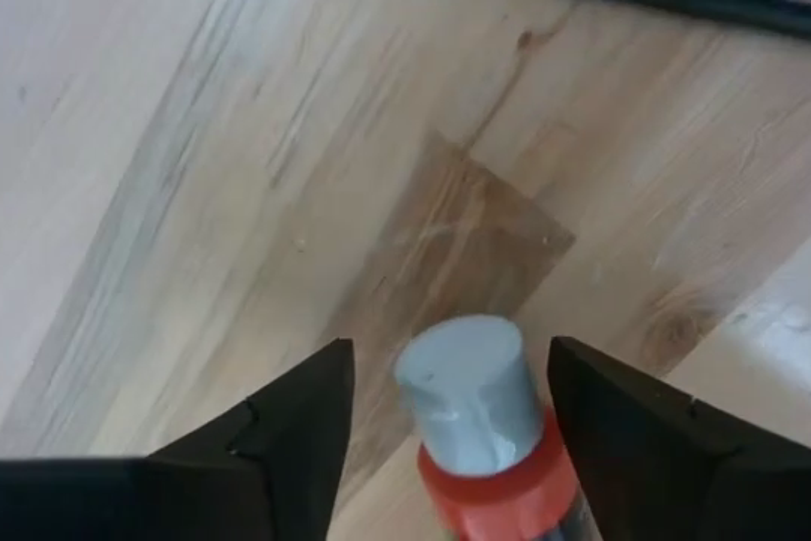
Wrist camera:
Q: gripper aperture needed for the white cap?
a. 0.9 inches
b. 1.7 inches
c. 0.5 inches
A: a
